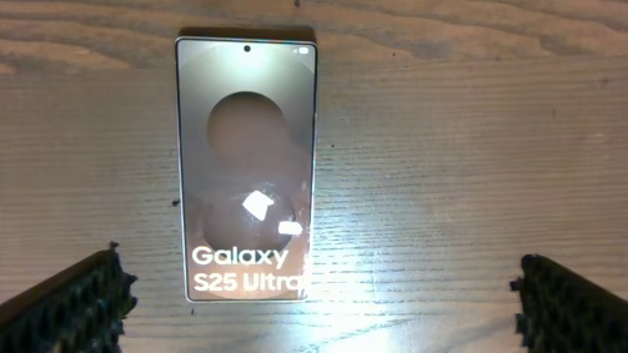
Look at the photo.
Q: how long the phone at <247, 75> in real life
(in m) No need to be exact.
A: 0.17 metres
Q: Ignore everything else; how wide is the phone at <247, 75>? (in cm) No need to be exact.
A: 8 centimetres
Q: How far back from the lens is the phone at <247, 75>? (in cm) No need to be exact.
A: 22 centimetres
